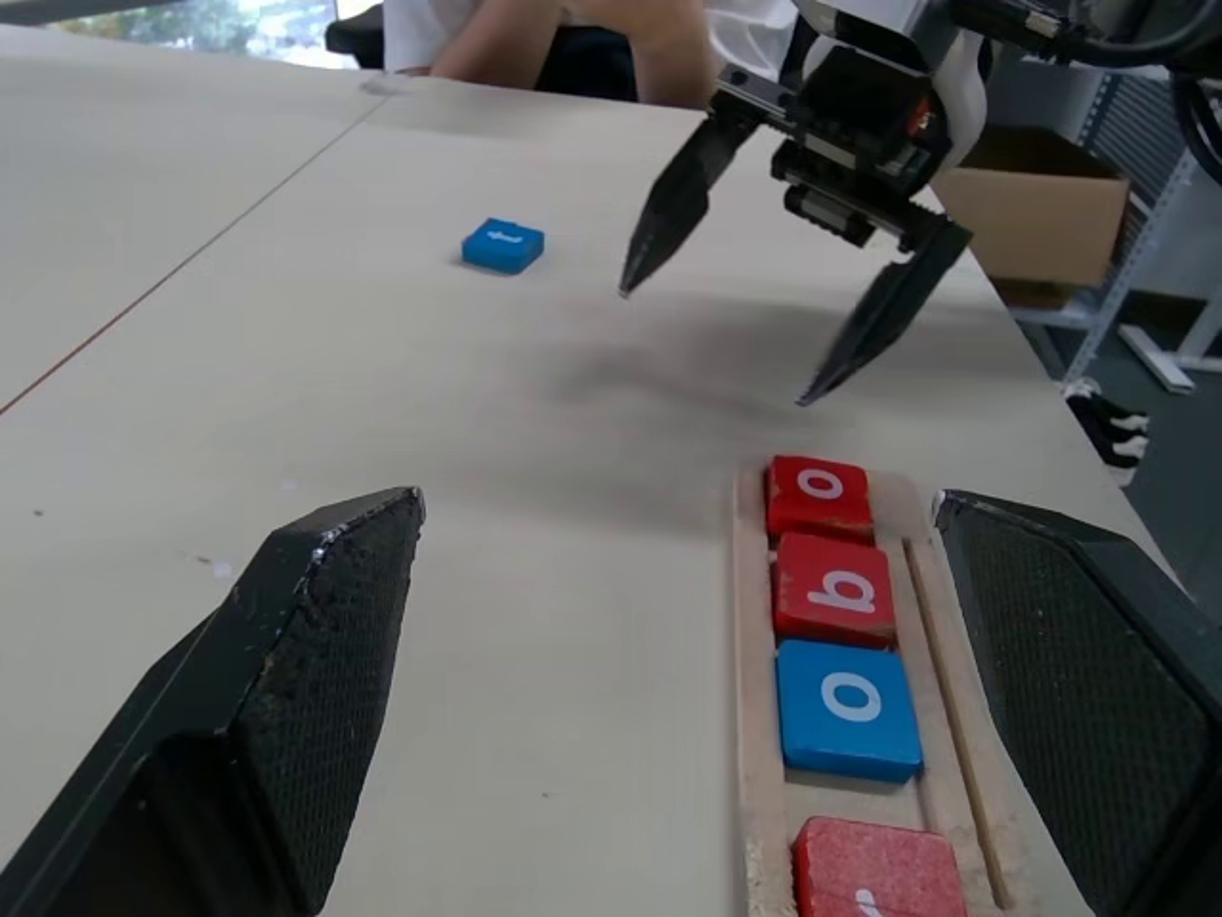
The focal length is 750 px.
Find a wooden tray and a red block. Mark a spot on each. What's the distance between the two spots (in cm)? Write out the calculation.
Wooden tray: pixel (961, 797), depth ≈ 16.8 cm
Red block: pixel (854, 870), depth ≈ 14.8 cm
Difference across the image ≈ 3.1 cm
Depth difference = 16.8 − 14.8 = 2.0 cm
Straight-line distance = √(difference across the image² + depth difference²) = √(3.1² + 2.0²) = 3.7 cm
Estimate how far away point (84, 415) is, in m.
0.247
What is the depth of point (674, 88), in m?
0.698
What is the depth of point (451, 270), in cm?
35.1
